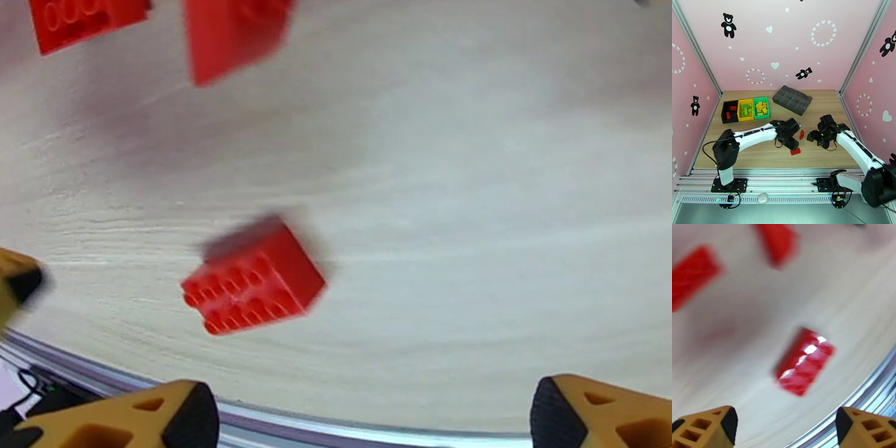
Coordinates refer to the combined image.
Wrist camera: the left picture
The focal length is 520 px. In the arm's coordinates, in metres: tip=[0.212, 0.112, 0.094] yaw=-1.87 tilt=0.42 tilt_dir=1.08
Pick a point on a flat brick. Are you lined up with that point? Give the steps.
Flat brick: pixel (252, 277)
Spot straight below the gripper: (483, 207)
Offset right in the picture ≈ -0.081 m
Offset up in the picture ≈ -0.039 m
Picture right, in the arm's axes = (cos(yaw), sin(yaw)) = (cos(-1.87), sin(-1.87)) = (-0.295, -0.956)
Picture up, in the arm's axes = (-sin(yaw), cos(yaw)) = (0.956, -0.295)
Move = offset right × picture right + offset up × picture up = -0.081 × (-0.295, -0.956) + (-0.039) × (0.956, -0.295) = (-0.013, 0.089) m
New position = tip + move = (0.212, 0.112) + (-0.013, 0.089) = (0.199, 0.201) m
Distance to move = √((-0.013)² + 0.089²) = 0.090 m
Lined up (within 0.02 m)? 0.090 ≥ 0.02, so no
